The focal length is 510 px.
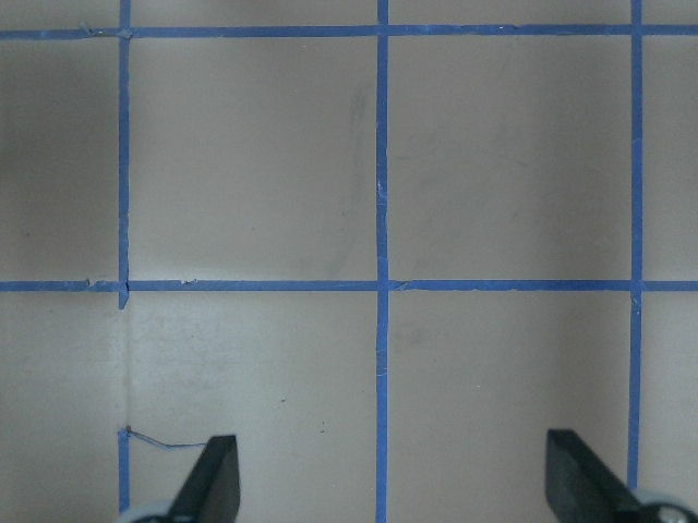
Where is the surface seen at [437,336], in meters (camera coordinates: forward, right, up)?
(0.481, 0.082, -0.071)

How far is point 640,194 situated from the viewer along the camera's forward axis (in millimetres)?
475

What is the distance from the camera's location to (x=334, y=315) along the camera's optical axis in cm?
48.1

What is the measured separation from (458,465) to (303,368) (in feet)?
0.571

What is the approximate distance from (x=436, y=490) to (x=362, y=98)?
0.379m

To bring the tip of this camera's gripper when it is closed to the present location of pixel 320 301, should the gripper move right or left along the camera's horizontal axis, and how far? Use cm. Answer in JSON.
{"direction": "left", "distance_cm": 4.1}

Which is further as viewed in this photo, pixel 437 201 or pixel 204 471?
pixel 437 201

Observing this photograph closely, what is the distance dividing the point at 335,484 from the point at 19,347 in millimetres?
331

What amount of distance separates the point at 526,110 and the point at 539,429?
0.991ft

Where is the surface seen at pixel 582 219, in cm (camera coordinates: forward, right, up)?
(47.7, 21.8, 4.0)

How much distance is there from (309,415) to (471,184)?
0.268 m

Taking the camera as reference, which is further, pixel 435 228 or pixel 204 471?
pixel 435 228

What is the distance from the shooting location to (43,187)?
0.482 meters

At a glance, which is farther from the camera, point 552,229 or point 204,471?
point 552,229

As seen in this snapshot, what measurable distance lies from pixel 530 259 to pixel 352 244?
16.8 centimetres

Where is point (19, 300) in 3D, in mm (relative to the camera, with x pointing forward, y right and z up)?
(485, -318, -37)

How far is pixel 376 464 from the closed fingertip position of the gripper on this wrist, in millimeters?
352

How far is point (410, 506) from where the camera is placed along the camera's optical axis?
19.07 inches

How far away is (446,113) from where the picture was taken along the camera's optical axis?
0.476 metres

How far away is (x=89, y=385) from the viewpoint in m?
0.486

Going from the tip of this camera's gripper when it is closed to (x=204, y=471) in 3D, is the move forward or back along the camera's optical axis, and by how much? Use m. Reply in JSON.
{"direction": "back", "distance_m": 0.036}

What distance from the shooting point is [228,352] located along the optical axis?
1.586 feet

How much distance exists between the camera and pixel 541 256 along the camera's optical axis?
1.568 ft

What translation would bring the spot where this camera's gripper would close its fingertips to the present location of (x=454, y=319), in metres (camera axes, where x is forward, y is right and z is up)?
(0.320, 0.086, 0.003)

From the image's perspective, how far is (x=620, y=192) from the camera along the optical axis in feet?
1.560
